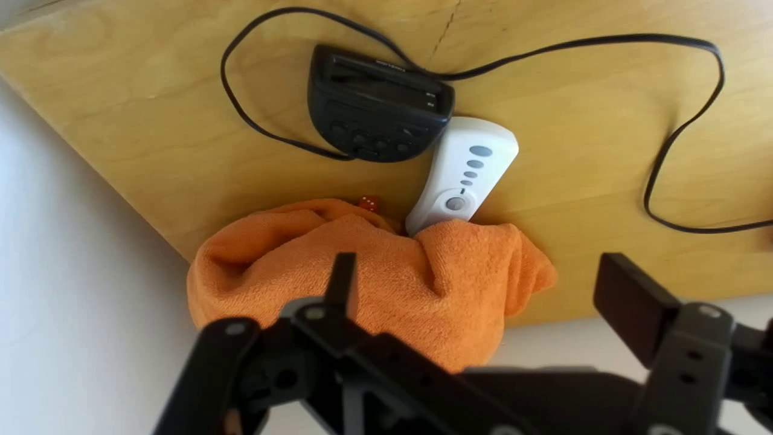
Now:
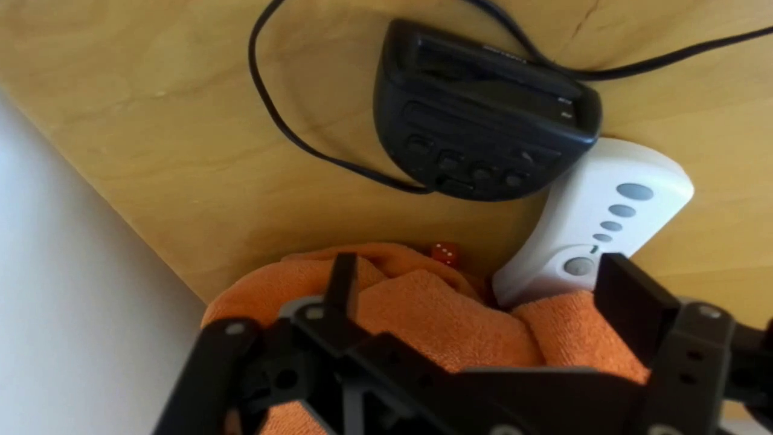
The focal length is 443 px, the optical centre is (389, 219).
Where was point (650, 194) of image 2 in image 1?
[490, 152]
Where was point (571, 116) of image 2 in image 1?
[433, 105]
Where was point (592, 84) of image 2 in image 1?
[449, 83]
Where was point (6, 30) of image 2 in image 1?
[33, 54]
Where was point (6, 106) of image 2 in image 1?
[15, 107]
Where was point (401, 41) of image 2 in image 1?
[321, 60]
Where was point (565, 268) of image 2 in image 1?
[446, 205]
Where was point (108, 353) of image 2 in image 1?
[111, 300]
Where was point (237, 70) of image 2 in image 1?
[209, 78]
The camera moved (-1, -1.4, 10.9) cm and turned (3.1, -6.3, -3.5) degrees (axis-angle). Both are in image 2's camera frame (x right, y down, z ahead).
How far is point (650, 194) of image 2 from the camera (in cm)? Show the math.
Same point in image 1: (490, 152)
Lens distortion: small
Without the rotation = (490, 152) rotated by (-3.1, 6.3, 3.5) degrees = (545, 183)
Disparity in x = 545 − 650 = -105 px
Pixels from centre = 545 − 389 = 156 px
Depth = (focal length × move right − pixels from centre × move ahead) ÷ disparity = (443 × (-1) − 156 × 10.9) ÷ (-105) = (-443 − 1700.4) ÷ (-105) = -2143.4 ÷ (-105) = 20.4 cm
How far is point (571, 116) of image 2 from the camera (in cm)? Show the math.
Same point in image 1: (433, 105)
Lens distortion: small
Without the rotation = (433, 105) rotated by (-3.1, 6.3, 3.5) degrees = (488, 133)
Disparity in x = 488 − 571 = -83 px
Pixels from centre = 488 − 389 = 99 px
Depth = (focal length × move right − pixels from centre × move ahead) ÷ disparity = (443 × (-1) − 99 × 10.9) ÷ (-83) = (-443 − 1079.1) ÷ (-83) = -1522.1 ÷ (-83) = 18.3 cm
